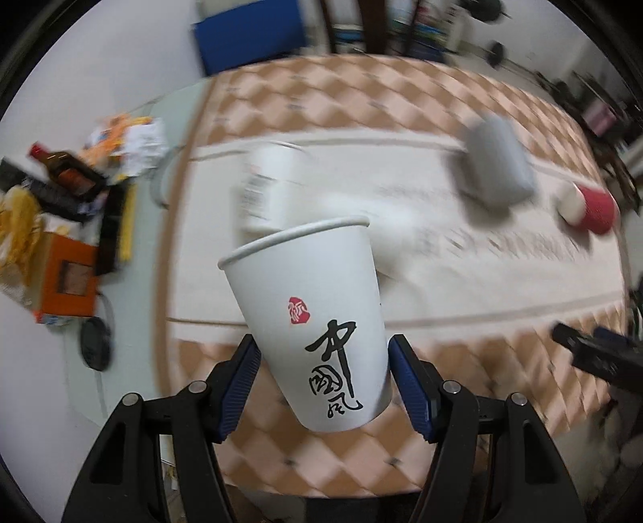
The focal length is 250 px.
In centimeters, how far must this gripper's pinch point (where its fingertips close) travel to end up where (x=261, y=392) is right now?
15.8

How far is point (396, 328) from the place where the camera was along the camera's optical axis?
0.242 meters

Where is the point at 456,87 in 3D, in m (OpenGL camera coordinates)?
(0.234, 0.325, -0.293)

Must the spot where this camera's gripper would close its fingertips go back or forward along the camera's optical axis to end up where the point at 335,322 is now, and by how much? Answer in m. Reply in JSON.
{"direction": "back", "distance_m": 0.045}

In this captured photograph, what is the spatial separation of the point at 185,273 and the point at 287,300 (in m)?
0.241

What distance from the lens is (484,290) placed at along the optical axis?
0.791ft

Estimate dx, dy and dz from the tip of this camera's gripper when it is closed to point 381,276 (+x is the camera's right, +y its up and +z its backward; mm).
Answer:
(61, 30, -122)

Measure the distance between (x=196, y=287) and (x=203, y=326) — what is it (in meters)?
0.046

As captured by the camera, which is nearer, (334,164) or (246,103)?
(334,164)

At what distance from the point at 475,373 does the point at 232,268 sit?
27.5 cm

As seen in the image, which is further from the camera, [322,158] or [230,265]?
[322,158]

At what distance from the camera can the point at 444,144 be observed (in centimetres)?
27.5

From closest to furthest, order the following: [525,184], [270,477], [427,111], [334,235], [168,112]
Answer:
[334,235], [525,184], [270,477], [427,111], [168,112]

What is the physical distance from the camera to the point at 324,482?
21.3 cm

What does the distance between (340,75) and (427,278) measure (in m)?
0.345

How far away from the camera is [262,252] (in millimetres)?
81

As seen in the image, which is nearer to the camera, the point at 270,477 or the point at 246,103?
the point at 270,477

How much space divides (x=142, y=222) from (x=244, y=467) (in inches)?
14.34

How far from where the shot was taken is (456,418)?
0.054 m

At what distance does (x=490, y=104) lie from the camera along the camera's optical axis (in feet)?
0.934

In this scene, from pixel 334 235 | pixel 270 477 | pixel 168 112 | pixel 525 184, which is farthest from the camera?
pixel 168 112

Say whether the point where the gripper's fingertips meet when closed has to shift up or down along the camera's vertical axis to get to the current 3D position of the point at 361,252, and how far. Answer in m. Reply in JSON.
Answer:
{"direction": "up", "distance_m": 0.042}

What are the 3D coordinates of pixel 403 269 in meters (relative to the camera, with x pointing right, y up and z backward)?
(0.085, 0.003, -0.251)

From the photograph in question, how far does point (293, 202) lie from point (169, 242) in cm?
18.0

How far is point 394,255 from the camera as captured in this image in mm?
202

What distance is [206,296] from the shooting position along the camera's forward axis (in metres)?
0.260

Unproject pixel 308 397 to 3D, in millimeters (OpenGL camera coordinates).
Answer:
(-6, -51, -93)
